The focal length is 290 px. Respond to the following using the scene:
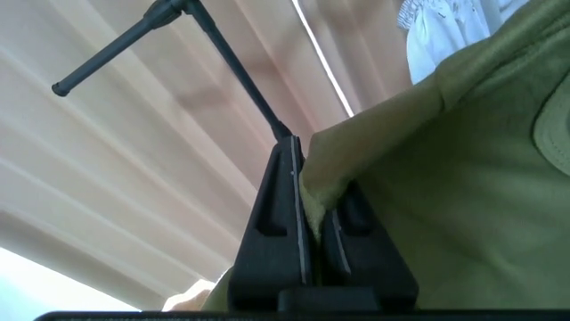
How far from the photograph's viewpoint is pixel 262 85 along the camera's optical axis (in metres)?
0.726

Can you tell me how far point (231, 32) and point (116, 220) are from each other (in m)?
0.789

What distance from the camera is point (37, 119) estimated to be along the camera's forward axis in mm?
750

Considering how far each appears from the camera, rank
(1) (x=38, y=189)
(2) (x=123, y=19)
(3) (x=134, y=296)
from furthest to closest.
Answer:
(3) (x=134, y=296) → (1) (x=38, y=189) → (2) (x=123, y=19)

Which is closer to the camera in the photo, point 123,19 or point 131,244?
point 123,19

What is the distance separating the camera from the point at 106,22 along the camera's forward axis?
600 mm

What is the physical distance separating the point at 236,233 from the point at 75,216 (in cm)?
56.2

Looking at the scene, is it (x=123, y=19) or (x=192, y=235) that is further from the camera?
(x=192, y=235)

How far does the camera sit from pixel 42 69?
0.666m

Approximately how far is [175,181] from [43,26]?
50.0 centimetres

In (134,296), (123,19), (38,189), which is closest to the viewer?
(123,19)

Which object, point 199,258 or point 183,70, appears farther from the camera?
point 199,258

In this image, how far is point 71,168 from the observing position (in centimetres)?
85.8

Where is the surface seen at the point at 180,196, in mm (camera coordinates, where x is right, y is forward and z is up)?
(-341, 967, -124)

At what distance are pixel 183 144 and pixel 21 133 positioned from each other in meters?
0.423

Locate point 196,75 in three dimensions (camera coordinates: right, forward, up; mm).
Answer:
(-202, 679, 198)

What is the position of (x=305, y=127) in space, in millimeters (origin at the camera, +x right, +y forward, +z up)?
(64, 825, 90)

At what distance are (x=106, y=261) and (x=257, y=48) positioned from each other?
1.091 m

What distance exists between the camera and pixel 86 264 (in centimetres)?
118.4

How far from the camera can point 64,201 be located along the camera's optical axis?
3.088ft

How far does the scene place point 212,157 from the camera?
2.840 ft

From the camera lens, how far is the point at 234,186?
959 mm

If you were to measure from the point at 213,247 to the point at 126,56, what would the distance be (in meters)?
0.798
